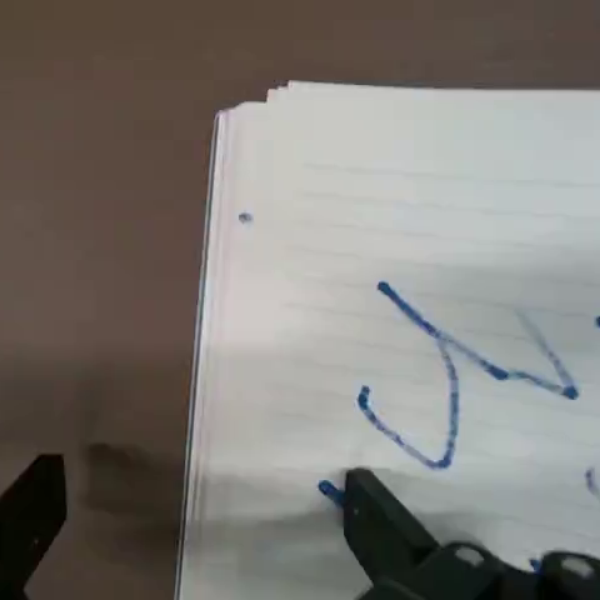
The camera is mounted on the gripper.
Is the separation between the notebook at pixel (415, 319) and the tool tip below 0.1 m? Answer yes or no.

yes

